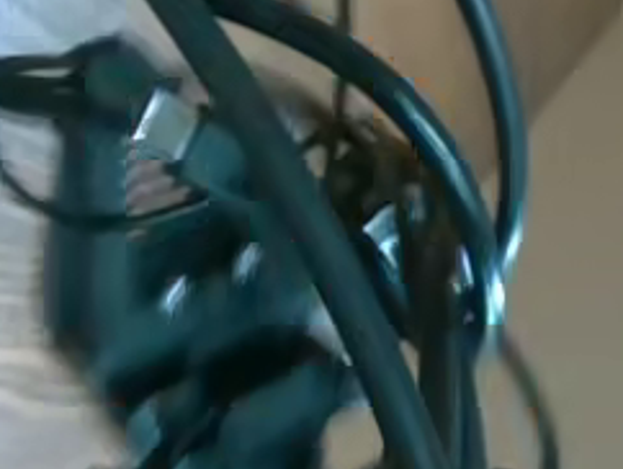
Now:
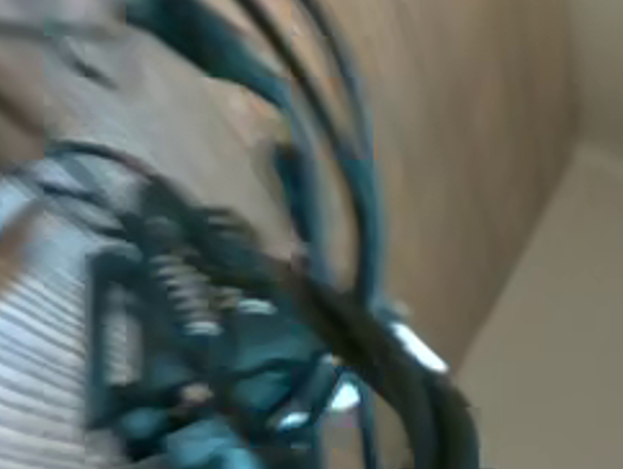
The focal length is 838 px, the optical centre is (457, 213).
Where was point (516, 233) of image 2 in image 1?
[561, 66]
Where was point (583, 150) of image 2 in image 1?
out of view
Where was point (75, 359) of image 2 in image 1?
[24, 211]
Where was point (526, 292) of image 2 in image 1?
[559, 129]
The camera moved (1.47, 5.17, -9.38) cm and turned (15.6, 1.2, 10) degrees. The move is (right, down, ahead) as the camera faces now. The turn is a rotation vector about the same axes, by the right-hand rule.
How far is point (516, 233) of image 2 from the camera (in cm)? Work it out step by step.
In image 1: (561, 66)
Lens distortion: small
Without the rotation = (561, 66) rotated by (-15.6, -1.2, -10) degrees = (535, 281)
Parallax in y = 281 - 233 = 48 px
Pixels from centre = 281 - 213 = 68 px
Depth = (focal length * move down - pixels from centre * move ahead) / parallax = (838 * 5.17 - 68 * (-9.38)) / 48 = (4332.46 - (-637.84)) / 48 = 4970.3 / 48 = 103.5 cm
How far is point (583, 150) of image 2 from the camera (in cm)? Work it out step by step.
In image 1: out of view, so can't triangulate
Depth by eye: about 112.7 cm
